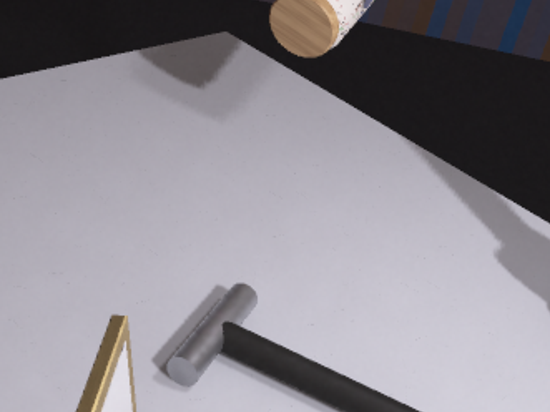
Prompt: How far back from the lens is the hammer near (361, 402)? Report lengths in inches.
Response: about 27.8 inches

Prompt: Camera-to-point at (30, 348) range? Report lengths in inches.
Response: about 28.0 inches

Prompt: How much farther from the viewer is the point at (250, 276) than the point at (368, 407)? Report lengths in inches.
Response: about 5.3 inches

Prompt: Tell me the distance from the viewpoint to the point at (218, 274). Report lengths in inches.
Response: about 32.7 inches

Prompt: Please compute the straight-line distance between the point at (477, 226) and the hammer near (361, 402). Report lengths in inches.
Response: about 14.0 inches

Prompt: How far do you reckon the point at (218, 274) is from the point at (138, 73)? Report lengths in inches.
Response: about 15.4 inches

Prompt: In this photo, does the point at (138, 246) lie less than 78 inches from the point the shot was taken from? True or false?
Response: true

